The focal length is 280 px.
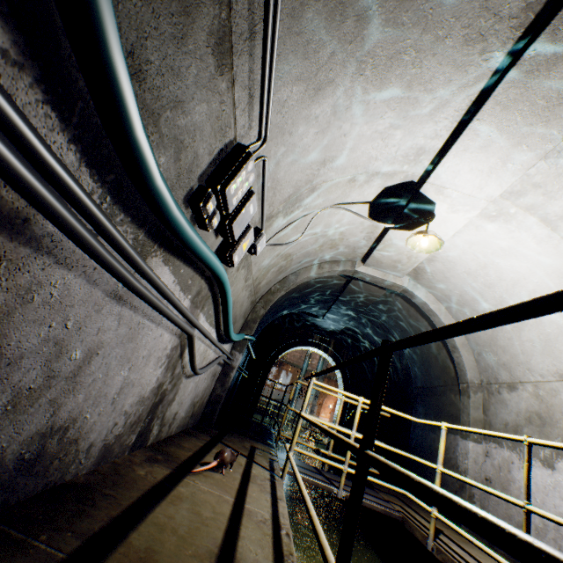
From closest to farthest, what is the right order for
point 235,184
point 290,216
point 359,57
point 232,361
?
1. point 235,184
2. point 359,57
3. point 290,216
4. point 232,361

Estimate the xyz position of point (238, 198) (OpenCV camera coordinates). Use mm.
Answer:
(-315, -613, 2076)

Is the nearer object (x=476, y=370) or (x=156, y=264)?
(x=156, y=264)

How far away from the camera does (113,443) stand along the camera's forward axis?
6.52 ft

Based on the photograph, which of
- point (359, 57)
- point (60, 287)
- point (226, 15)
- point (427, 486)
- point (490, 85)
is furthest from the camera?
point (490, 85)

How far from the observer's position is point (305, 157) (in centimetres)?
281

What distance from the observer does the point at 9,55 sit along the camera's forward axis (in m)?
0.64

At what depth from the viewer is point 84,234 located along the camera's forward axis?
88 cm

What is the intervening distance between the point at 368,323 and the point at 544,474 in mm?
5266

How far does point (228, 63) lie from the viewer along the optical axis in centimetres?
144

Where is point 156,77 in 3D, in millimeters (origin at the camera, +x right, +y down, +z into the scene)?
(-483, -785, 1085)

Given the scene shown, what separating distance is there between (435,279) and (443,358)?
1.99m

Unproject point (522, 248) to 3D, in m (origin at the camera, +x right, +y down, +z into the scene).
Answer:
(3.17, -0.43, 3.71)

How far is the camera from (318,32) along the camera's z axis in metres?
1.78

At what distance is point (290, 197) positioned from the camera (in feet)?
10.7

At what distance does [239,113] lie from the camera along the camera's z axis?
1778 millimetres

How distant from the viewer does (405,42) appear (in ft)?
7.06

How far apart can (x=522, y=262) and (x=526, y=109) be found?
2.14 metres

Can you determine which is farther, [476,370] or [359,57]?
[476,370]

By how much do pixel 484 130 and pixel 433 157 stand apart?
0.57 metres

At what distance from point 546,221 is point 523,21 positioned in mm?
2162

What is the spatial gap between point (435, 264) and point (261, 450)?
428 cm

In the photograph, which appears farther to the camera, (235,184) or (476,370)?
(476,370)
